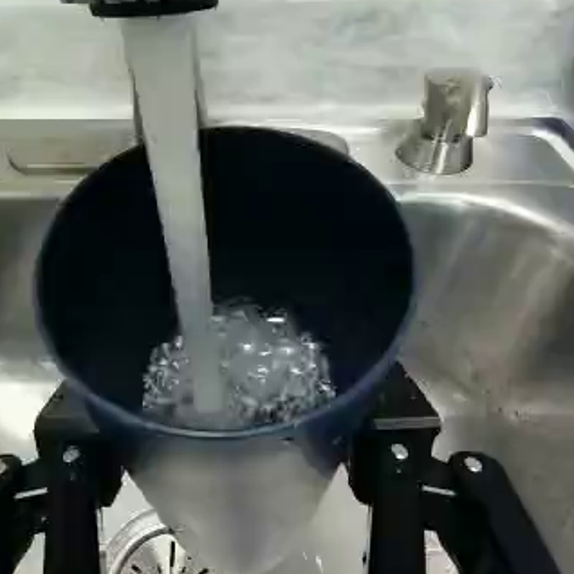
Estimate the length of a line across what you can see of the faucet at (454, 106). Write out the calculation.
Actual size ~ 6.9 cm
Edges: (430, 172), (468, 69)
Size in pixels = sqrt((468 - 430)**2 + (172 - 69)**2) = 110 px
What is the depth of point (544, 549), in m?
0.10
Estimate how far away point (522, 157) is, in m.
0.32
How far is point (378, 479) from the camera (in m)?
0.12
